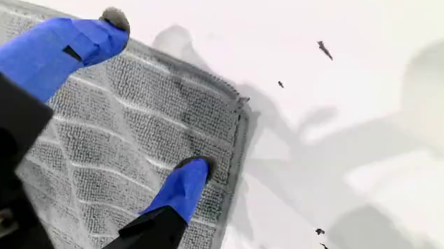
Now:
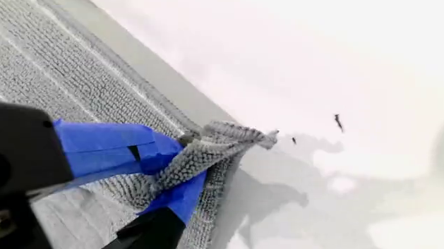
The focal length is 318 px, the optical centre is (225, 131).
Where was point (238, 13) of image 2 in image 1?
out of view
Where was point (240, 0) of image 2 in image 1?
out of view
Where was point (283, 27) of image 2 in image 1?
out of view
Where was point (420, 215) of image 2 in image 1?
out of view
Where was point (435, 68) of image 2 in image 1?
out of view
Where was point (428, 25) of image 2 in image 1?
out of view
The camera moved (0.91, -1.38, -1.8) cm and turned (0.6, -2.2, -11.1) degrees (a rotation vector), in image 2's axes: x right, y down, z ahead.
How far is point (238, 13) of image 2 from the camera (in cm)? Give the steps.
In image 1: out of view, so can't triangulate
Estimated depth ≈ 13.0 cm
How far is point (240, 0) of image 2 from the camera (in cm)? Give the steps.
In image 1: out of view, so can't triangulate
Estimated depth ≈ 12.8 cm
